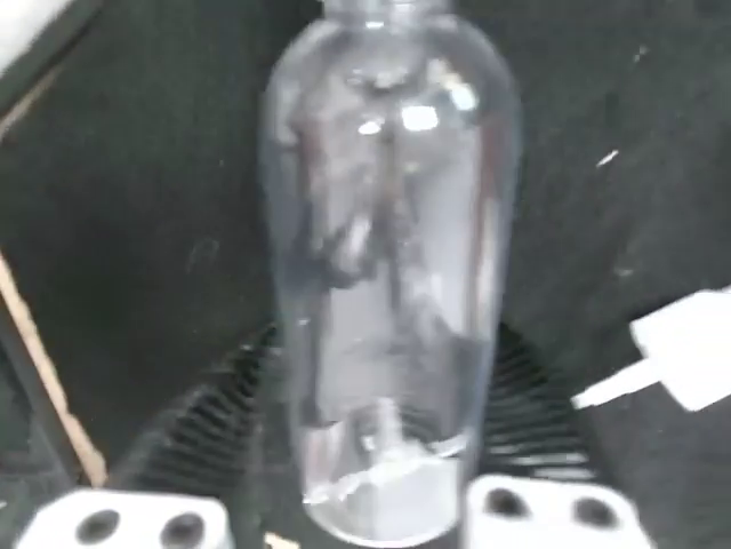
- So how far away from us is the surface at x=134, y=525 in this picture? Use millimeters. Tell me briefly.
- Around 94 millimeters.
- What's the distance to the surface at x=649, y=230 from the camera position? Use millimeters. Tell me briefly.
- Maybe 117 millimeters.
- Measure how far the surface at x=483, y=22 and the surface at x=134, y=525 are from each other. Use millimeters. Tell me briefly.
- Looks like 114 millimeters.
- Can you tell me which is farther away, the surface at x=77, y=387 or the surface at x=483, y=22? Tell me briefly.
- Farther: the surface at x=77, y=387
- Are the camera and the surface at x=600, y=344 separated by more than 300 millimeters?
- No.
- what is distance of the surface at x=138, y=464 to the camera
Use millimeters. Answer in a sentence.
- The camera is 108 millimeters from the surface at x=138, y=464.
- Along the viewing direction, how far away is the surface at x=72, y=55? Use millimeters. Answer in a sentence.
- I'd estimate 103 millimeters.
